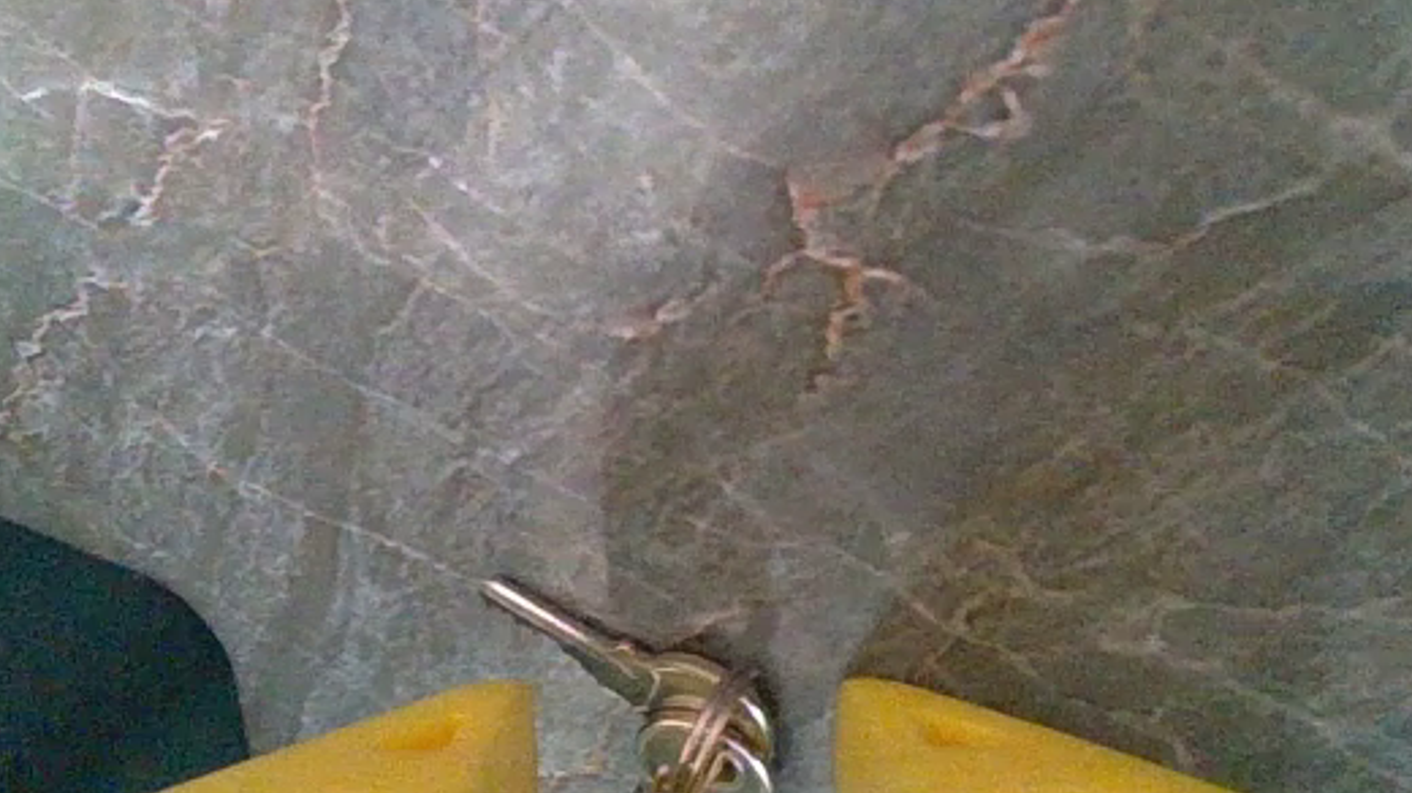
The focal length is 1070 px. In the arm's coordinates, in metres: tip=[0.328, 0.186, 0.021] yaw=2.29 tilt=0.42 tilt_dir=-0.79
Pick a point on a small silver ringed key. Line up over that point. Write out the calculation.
Small silver ringed key: at (628, 674)
Going straight down, the gripper lands at: (690, 723)
Error right in the picture ≈ -0.007 m
Error up in the picture ≈ 0.001 m
Picture right, in the arm's axes = (cos(yaw), sin(yaw)) = (cos(2.29), sin(2.29)) = (-0.659, 0.752)
Picture up, in the arm's axes = (-sin(yaw), cos(yaw)) = (-0.752, -0.659)
Move = error right × picture right + error up × picture up = -0.007 × (-0.659, 0.752) + 0.001 × (-0.752, -0.659) = (0.004, -0.006) m
Goal = tip + move = (0.328, 0.186) + (0.004, -0.006) = (0.332, 0.180) m
Distance to move = √(0.004² + (-0.006)²) = 0.007 m
Lined up to begin with (within 0.02 m)? 0.007 < 0.02, so yes
